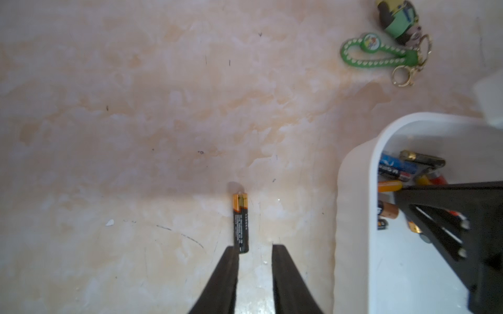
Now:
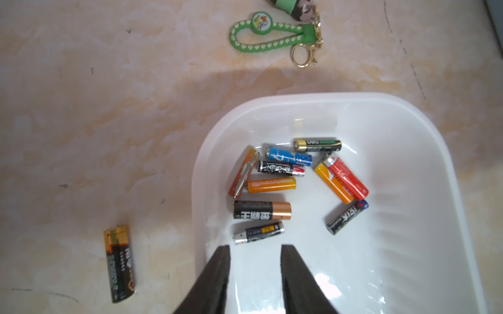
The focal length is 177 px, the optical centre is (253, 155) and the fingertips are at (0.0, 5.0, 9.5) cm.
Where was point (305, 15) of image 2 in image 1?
[412, 42]
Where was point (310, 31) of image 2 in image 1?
[412, 56]
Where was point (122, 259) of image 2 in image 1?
[246, 220]
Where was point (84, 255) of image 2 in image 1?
[210, 211]
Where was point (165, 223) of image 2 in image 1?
[274, 199]
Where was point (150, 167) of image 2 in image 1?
[266, 150]
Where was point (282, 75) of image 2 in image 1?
[381, 90]
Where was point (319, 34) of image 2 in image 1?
[424, 61]
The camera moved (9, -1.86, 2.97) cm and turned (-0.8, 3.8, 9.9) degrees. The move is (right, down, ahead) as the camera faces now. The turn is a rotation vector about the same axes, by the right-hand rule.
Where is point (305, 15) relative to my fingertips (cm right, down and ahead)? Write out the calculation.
In image 1: (412, 42)
Lens distortion: small
With the camera's turn undone = (412, 42) rotated by (0.8, -3.8, -9.9) degrees = (373, 21)
Parallax in x = 373 - 305 = 68 px
Pixels from centre = 373 - 253 = 120 px
Depth = (focal length · move right - pixels from centre · move ahead) / parallax = (177 · 9 - 120 · 2.97) / 68 = (1593 - 356.4) / 68 = 1236.6 / 68 = 18.2 cm
Right of the camera ≈ 5.4 cm
Down from the camera ≈ -13.5 cm
Offset = (right, down, depth) - fingertips = (5.4, -13.5, 18.2) - (0.0, 5.0, 9.5) = (5.4, -18.5, 8.7) cm
Between the fingers? no
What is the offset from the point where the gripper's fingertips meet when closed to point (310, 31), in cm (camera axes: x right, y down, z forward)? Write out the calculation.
In image 1: (412, 56)
Lens distortion: small
With the camera's turn undone = (412, 56) rotated by (0.8, -3.8, -9.9) degrees = (375, 34)
Parallax in x = 375 - 310 = 65 px
Pixels from centre = 375 - 253 = 122 px
Depth = (focal length · move right - pixels from centre · move ahead) / parallax = (177 · 9 - 122 · 2.97) / 65 = (1593 - 362.34) / 65 = 1230.66 / 65 = 18.9 cm
Right of the camera ≈ 6.0 cm
Down from the camera ≈ -12.4 cm
Offset = (right, down, depth) - fingertips = (6.0, -12.4, 18.9) - (0.0, 5.0, 9.5) = (6.0, -17.4, 9.4) cm
Between the fingers? no
